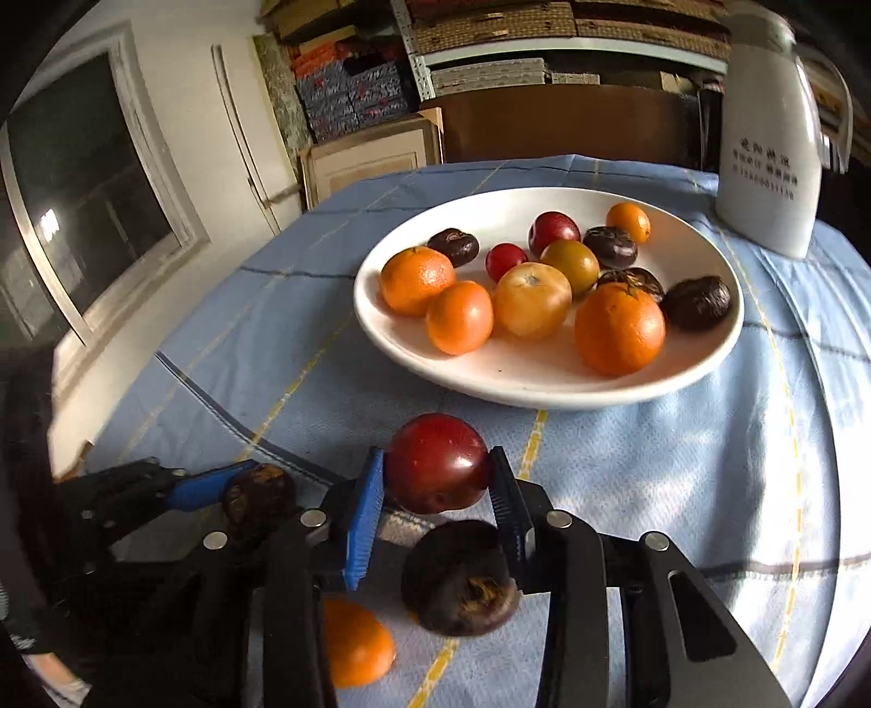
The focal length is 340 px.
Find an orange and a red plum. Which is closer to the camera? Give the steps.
Orange: pixel (354, 643), depth ≈ 7.9 cm
Red plum: pixel (436, 463), depth ≈ 11.5 cm
Comparison: 7.9 < 11.5
Answer: orange
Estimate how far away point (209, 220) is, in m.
0.96
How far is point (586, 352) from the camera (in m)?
0.15
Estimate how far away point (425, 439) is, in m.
0.12
